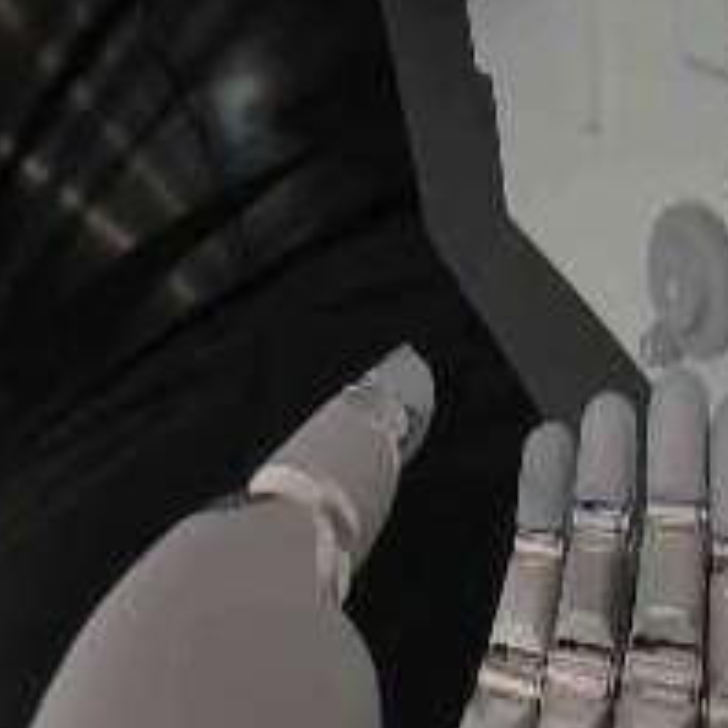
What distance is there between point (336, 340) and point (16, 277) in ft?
3.018

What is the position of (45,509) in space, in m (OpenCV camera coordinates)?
(-0.871, 0.260, 1.206)

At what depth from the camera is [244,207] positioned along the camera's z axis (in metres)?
1.253

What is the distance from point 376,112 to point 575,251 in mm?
967

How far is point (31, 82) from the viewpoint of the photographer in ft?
3.364

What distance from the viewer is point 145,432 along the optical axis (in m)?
1.192

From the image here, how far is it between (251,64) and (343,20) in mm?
210

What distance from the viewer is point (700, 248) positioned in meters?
0.178

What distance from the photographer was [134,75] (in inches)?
41.95

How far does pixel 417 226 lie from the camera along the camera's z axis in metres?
1.240

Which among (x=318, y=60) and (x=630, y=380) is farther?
(x=318, y=60)

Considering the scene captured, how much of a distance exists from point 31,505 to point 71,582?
0.385 metres

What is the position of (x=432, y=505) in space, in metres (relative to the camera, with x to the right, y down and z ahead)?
(0.106, 0.176, 0.773)

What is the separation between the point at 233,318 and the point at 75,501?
55.3cm

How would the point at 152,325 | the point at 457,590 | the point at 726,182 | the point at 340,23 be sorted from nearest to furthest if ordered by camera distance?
the point at 726,182 → the point at 457,590 → the point at 340,23 → the point at 152,325

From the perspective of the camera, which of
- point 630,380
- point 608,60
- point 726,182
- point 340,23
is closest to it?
point 726,182

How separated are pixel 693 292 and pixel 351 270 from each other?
1077mm

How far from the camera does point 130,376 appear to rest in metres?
1.373

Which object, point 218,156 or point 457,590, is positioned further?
point 218,156

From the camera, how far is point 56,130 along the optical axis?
1.090m

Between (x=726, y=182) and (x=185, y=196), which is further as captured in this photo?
(x=185, y=196)

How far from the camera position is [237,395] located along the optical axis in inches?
44.12

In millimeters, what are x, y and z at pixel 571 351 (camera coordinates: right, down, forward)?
(152, -13, 358)
